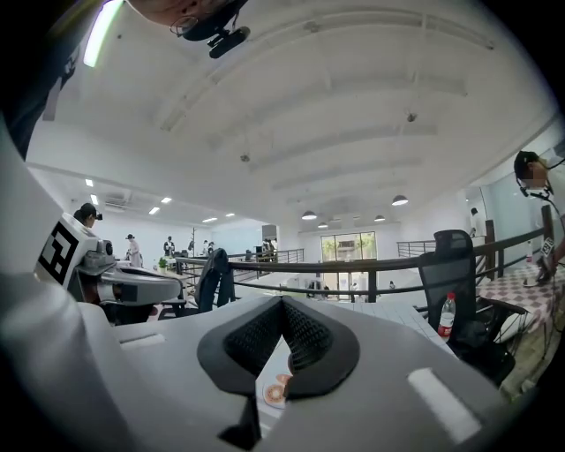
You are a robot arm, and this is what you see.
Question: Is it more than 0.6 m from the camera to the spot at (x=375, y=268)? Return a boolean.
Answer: True

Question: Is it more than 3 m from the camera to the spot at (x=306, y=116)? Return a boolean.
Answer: False

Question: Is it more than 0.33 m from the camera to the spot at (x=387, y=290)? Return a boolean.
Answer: True

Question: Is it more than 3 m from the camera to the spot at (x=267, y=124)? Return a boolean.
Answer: False

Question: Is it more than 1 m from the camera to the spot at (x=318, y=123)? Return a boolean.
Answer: True

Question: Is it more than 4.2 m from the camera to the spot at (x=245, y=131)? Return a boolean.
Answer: False

